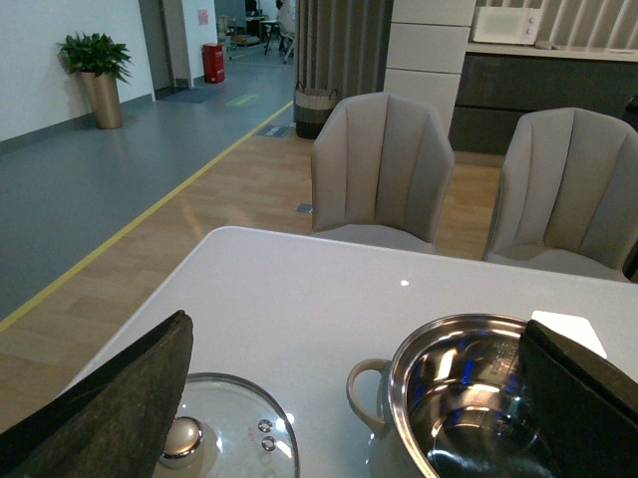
What horizontal-and-vertical displacement aligns the gripper with the pot at (453, 328) (cm)? Answer in a sentence.
Answer:
That's 13.4 centimetres right and 21.7 centimetres down.
please estimate depth for the pot at (453, 328)
(in cm) Tell me briefly.
Answer:
Depth: 41.9 centimetres.
